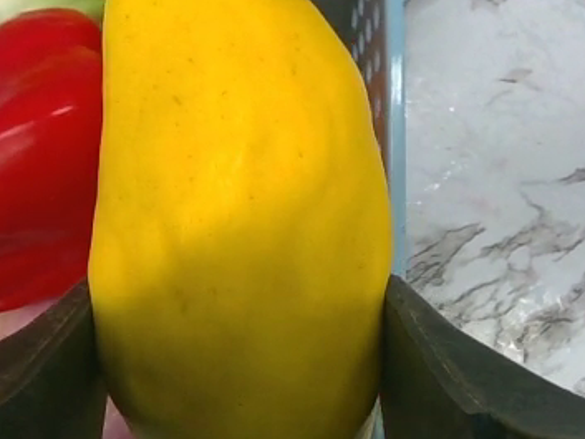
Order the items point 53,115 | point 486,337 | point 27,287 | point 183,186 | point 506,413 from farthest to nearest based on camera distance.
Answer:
point 486,337 > point 27,287 > point 53,115 > point 183,186 > point 506,413

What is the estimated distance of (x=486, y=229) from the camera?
281 mm

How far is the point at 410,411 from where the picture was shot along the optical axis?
0.344 feet

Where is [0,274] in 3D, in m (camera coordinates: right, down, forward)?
(-0.079, 0.015, 0.173)

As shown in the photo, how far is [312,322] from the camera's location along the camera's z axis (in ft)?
0.375

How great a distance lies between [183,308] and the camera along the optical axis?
109 millimetres

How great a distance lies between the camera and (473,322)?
0.280m

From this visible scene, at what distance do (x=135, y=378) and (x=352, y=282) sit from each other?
0.043 m

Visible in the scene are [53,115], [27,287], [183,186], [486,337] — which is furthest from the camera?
[486,337]

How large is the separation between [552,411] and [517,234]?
21.9 cm

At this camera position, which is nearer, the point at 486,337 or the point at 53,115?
the point at 53,115

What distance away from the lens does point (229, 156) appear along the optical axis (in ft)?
0.351

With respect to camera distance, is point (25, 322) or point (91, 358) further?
point (25, 322)

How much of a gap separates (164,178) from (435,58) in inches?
8.00

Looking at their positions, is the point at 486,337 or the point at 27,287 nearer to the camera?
the point at 27,287

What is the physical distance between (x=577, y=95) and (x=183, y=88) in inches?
8.85

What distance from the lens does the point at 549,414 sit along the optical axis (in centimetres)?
7.1

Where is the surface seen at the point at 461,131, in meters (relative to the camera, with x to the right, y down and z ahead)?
(0.073, -0.038, 0.282)

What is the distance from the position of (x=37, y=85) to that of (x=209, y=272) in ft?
0.257

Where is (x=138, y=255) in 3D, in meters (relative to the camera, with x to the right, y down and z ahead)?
(-0.026, 0.006, 0.110)

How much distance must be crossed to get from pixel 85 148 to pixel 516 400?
11.6 cm

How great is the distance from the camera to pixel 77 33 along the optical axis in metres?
0.171

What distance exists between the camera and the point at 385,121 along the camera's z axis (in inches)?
8.00
